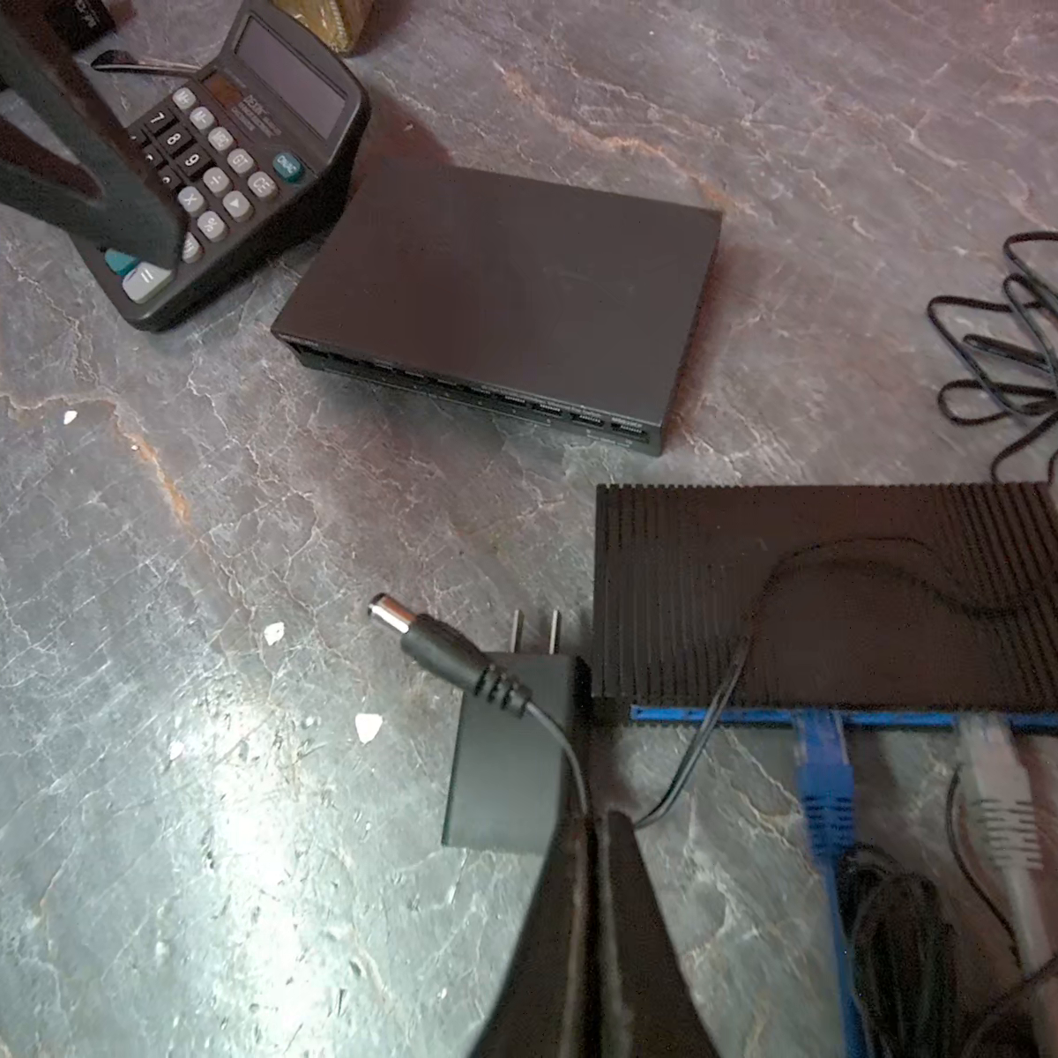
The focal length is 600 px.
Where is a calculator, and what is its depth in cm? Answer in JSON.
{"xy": [249, 141], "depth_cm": 28.6}
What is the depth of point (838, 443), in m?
0.229
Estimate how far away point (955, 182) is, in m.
0.281
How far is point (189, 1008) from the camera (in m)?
0.167
